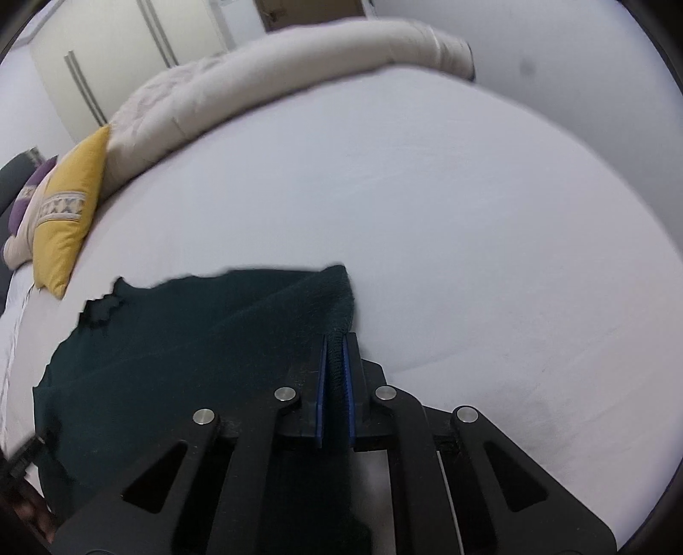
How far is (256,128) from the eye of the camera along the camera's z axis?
0.362 meters

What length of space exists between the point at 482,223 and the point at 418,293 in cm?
6.4

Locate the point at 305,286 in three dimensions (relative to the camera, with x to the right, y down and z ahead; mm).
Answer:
(-16, 3, 152)

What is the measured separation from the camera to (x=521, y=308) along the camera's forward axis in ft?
0.386

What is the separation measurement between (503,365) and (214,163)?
401 millimetres

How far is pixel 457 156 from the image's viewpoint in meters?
0.183

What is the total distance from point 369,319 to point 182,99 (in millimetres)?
578

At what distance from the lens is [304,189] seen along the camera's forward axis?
22.0cm

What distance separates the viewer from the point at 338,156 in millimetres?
233

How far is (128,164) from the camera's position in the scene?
17.75 inches

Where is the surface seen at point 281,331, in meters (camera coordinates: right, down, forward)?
(-0.028, 0.027, 0.140)

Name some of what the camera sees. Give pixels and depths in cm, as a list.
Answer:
- white bed (448,213): 15.8 cm
- rolled blanket (264,77): 38.8 cm

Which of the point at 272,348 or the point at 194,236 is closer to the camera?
the point at 272,348

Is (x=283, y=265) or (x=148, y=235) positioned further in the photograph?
(x=148, y=235)

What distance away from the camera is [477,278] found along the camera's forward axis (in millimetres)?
133

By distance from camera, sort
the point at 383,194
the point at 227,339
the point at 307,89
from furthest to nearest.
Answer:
the point at 307,89
the point at 383,194
the point at 227,339

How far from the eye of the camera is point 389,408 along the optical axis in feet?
0.237

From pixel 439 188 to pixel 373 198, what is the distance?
0.049m
